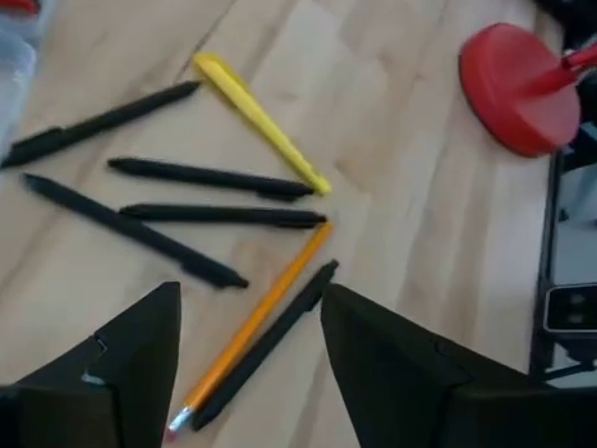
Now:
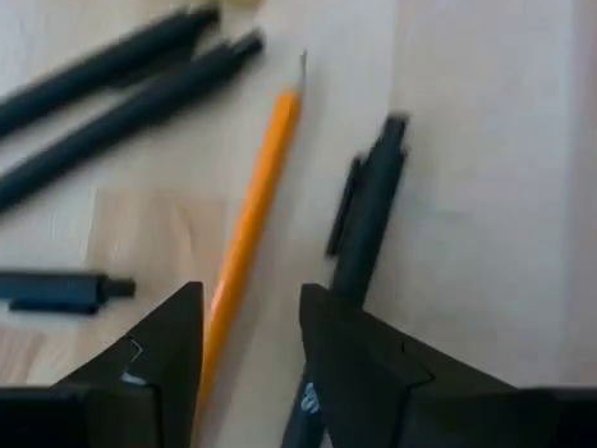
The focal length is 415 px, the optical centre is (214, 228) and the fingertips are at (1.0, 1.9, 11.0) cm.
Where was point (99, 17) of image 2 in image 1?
[257, 157]
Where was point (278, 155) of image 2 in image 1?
[310, 255]
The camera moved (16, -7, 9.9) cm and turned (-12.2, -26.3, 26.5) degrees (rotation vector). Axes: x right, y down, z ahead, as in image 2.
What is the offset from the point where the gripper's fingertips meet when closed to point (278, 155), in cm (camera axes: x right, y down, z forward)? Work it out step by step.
Same point in image 1: (310, 255)
Lens distortion: small
With the camera's turn undone = (310, 255) rotated by (12.2, 26.3, -26.5) degrees = (531, 51)
Disparity in x = 531 − 278 = 253 px
Pixels from centre = 531 − 214 = 317 px
Depth = (focal length × move right − pixels from centre × move ahead) ÷ disparity = (415 × 16 − 317 × 9.9) ÷ 253 = (6640 − 3138.3) ÷ 253 = 3501.7 ÷ 253 = 13.8 cm
Right of the camera = (x − centre x) × depth ÷ focal length = (278 − 214) × 13.8 ÷ 415 = 2.1 cm
Down from the camera = (y − centre y) × depth ÷ focal length = (155 − 228) × 13.8 ÷ 415 = -2.4 cm
From the fingertips = (right, down, depth) − fingertips = (2.1, -2.4, 13.8) − (1.0, 1.9, 11.0) = (1.1, -4.3, 2.8) cm
Would the fingertips close on that exact spot? no
